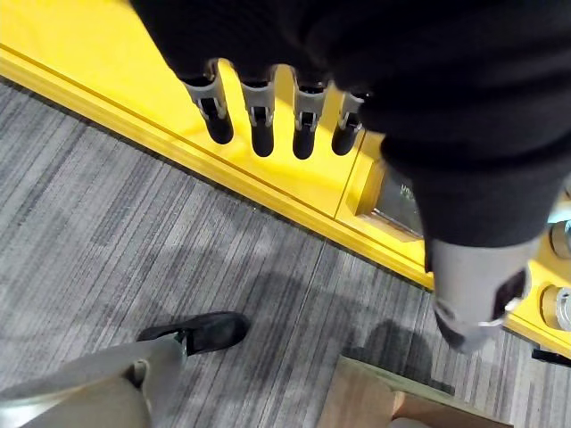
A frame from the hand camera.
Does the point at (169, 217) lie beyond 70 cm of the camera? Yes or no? no
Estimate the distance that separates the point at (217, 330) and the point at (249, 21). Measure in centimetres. ~50.9 cm
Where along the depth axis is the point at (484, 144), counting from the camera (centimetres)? Approximately 4.9 cm.
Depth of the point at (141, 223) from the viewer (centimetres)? Maybe 51.3 cm.
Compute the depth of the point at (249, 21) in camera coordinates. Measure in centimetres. Roughly 6.5 cm.
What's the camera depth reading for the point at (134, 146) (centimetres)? 52.5 cm, roughly.
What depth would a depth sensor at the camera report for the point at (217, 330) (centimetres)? Maybe 50.1 cm.
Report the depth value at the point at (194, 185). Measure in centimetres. It's about 54.3 cm away.
